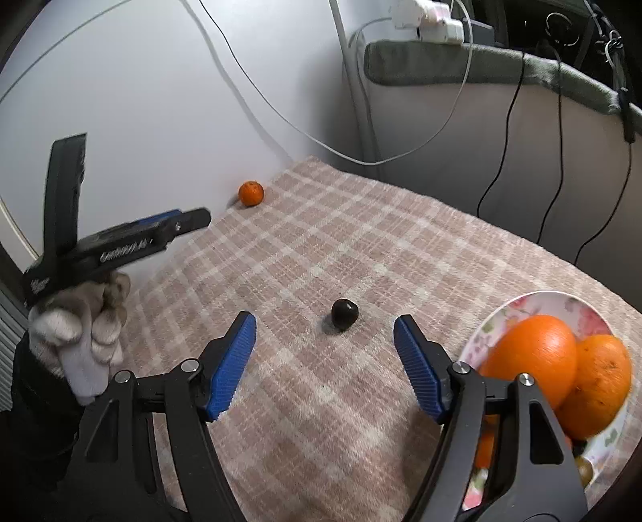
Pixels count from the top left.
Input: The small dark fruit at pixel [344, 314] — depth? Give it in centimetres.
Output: ~18.9 centimeters
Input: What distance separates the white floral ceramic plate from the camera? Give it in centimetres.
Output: ~13.4 centimeters
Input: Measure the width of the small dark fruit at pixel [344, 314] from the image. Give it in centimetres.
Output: ~2.3 centimeters
